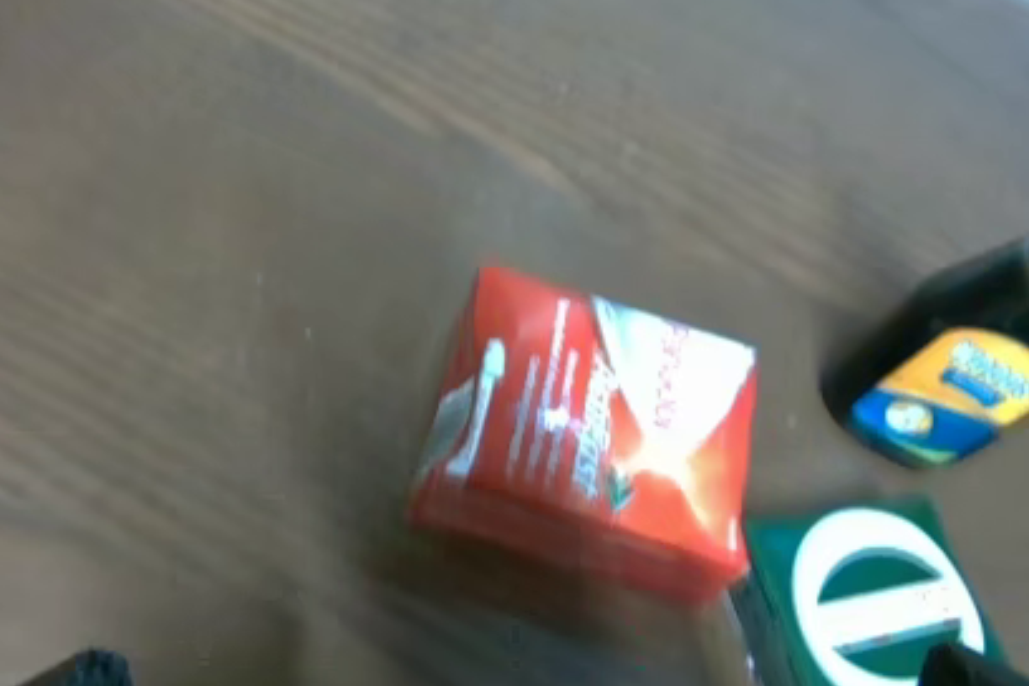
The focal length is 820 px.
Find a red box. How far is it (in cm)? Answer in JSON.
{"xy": [586, 460], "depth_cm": 20.5}
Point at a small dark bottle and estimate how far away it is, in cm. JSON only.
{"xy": [984, 349], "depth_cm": 22.8}
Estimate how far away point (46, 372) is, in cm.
21.5
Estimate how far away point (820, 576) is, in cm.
21.4
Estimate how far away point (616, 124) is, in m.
0.329
